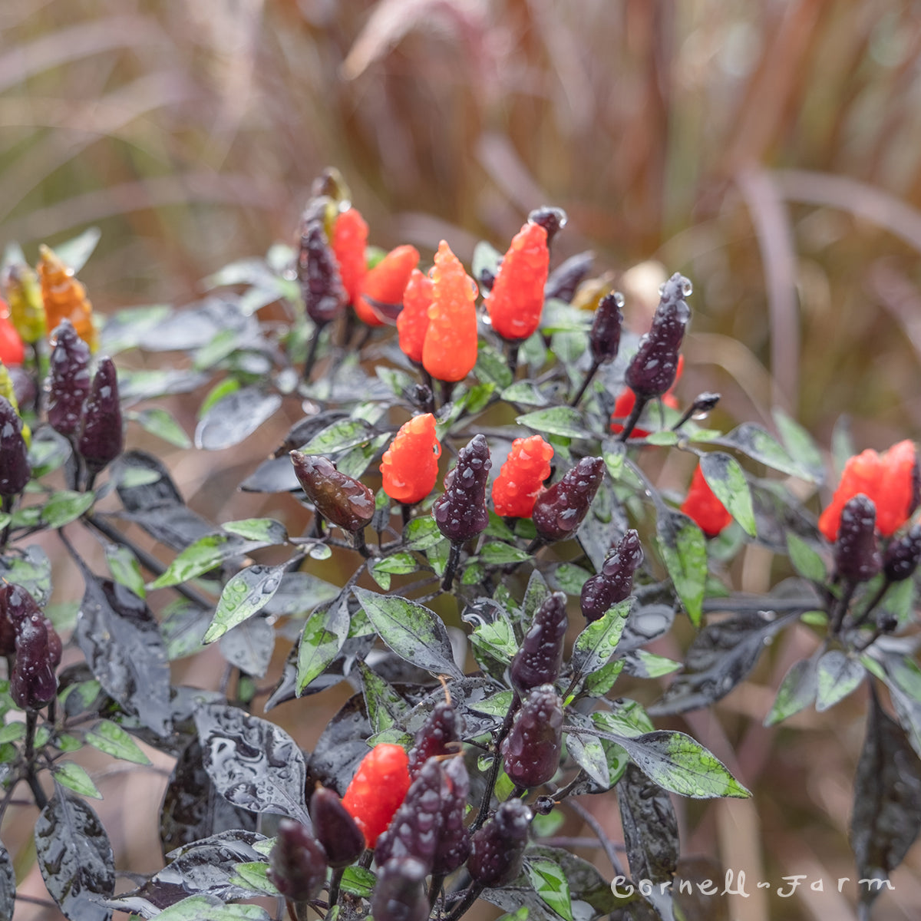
From the lens, the orange-red pepper with dew at [450, 319] is about 23.6 cm away.
The camera sees the point at [398, 702] at a depth of 23.1 cm.
The extra depth of the dark purple leaf at [126, 650] over the green leaf at [681, 766] is 3.7 cm.
The dark purple pepper at [661, 342] sits 23.9 cm from the camera.
From where the picture was taken, the point at [461, 494] is about 21.8 cm away.
The segment joining the green leaf at [681, 766] and the dark purple leaf at [126, 650] has a length of 10.9 cm.
In camera coordinates, the point at [484, 387] has a depth of 25.6 cm.
In this image, the depth of the point at [414, 312] is roughly 24.7 cm.
